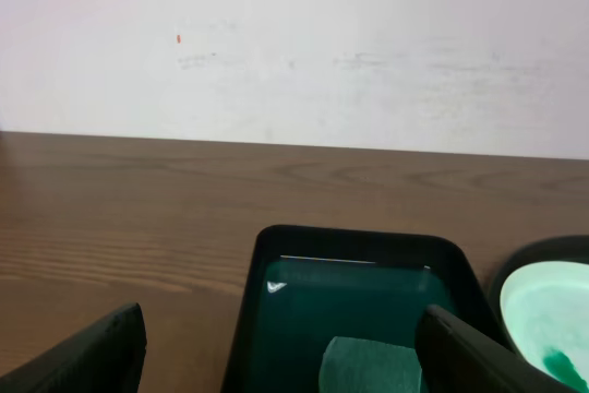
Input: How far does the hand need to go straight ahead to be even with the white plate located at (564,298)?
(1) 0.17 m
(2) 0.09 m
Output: (1)
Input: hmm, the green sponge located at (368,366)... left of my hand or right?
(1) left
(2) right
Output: (2)
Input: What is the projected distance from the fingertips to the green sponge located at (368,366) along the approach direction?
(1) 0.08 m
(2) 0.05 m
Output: (1)
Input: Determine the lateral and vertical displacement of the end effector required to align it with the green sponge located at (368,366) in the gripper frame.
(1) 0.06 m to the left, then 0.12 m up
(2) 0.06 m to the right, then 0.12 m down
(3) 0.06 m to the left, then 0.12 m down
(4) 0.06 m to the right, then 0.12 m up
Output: (2)
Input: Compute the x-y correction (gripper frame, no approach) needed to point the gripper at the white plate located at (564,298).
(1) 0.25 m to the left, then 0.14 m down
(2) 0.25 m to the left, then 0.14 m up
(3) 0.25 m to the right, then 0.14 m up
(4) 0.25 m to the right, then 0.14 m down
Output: (4)
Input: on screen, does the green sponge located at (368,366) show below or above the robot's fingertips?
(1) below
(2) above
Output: (1)
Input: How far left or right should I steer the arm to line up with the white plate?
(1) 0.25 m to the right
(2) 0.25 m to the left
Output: (1)
